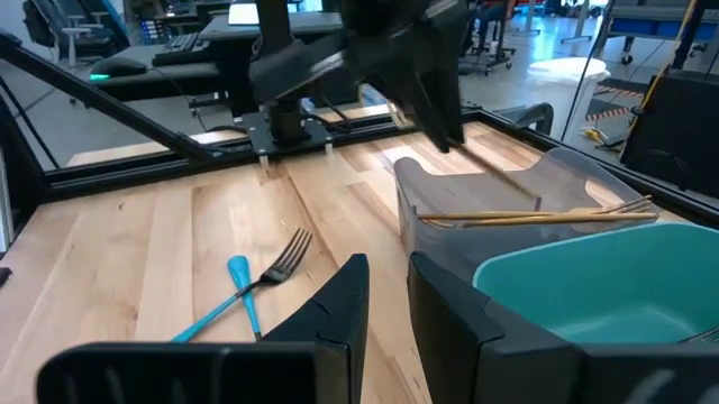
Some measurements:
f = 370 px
Point [55, 269] lies at roughly 14.9 inches from the camera.
Point [629, 24] lies at roughly 143.7 inches from the camera.
Between point [412, 259] and point [619, 33], the one more in the foreground is point [412, 259].
Looking at point [425, 271] and point [344, 225], the one further back is point [344, 225].
In camera coordinates, point [175, 240] has a depth of 16.4 inches.
The vector from point [55, 269] to point [629, 24] has a length of 191.8 inches.
